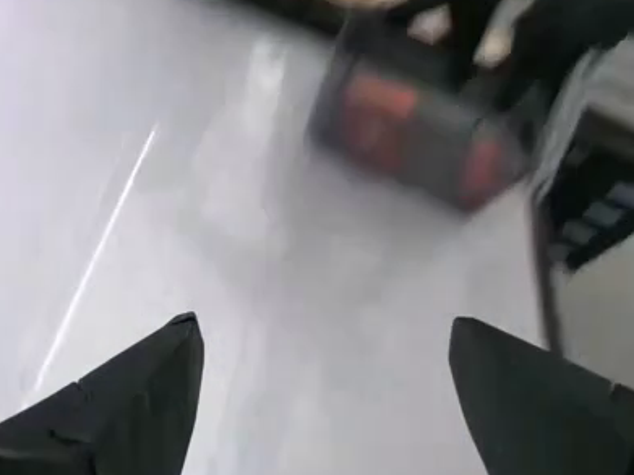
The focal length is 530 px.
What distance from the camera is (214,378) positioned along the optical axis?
0.332 m

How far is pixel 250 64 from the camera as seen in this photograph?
516mm

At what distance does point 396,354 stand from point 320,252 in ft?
0.320

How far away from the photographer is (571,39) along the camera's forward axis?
30.6 centimetres

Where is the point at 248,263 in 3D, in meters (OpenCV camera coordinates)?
(-0.051, 0.019, 0.389)

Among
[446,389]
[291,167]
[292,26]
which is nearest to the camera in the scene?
[446,389]

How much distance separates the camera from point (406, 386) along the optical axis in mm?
380

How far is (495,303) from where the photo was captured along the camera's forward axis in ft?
1.499

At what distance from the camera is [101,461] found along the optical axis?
58 millimetres

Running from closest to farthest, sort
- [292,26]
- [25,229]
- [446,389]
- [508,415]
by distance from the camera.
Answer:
[508,415], [25,229], [446,389], [292,26]

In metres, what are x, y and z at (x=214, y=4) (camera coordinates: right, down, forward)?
(-0.109, -0.247, 0.551)

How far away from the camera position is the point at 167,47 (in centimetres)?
48.8

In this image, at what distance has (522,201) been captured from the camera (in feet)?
1.801

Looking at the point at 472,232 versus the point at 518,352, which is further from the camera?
the point at 472,232

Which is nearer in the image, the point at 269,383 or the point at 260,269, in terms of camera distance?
the point at 269,383

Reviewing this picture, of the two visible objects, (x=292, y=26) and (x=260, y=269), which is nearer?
(x=260, y=269)

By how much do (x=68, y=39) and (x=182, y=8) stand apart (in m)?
0.126

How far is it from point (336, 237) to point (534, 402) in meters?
0.356

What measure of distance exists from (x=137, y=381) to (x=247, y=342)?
28.6 cm

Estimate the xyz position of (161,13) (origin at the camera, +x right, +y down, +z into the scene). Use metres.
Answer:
(-0.155, -0.222, 0.512)

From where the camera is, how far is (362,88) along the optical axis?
45.6 cm

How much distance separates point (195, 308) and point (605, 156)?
1.679 ft

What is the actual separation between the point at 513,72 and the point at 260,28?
29.9cm
